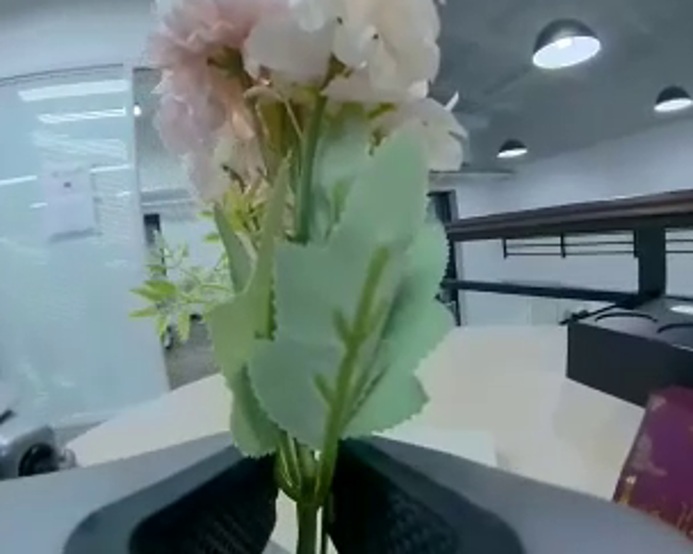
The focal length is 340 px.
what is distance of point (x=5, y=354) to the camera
1602 mm
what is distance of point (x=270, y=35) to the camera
73 mm
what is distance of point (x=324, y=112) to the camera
79 mm
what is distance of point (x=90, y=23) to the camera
1600 mm
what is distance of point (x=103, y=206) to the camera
1838 mm
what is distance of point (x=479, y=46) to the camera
3281 mm
